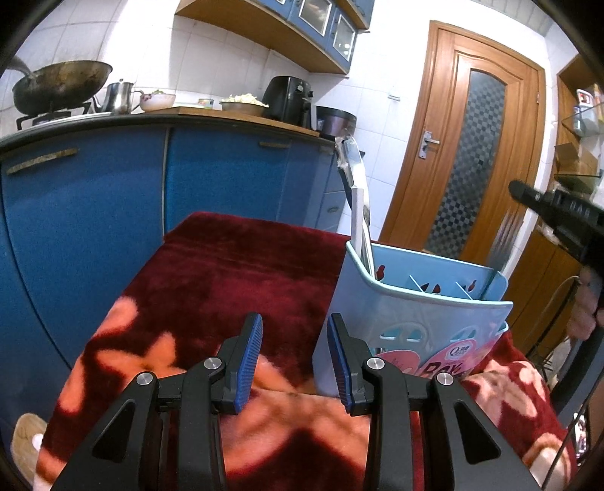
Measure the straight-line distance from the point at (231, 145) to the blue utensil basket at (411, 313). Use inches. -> about 23.1 in
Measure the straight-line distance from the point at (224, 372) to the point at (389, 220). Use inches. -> about 58.2 in
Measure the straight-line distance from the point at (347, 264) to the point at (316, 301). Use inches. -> about 4.6 in
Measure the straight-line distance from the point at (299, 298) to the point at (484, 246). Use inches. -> about 56.1 in
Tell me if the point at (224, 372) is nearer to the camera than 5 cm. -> nope
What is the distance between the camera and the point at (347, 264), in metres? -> about 0.151 m
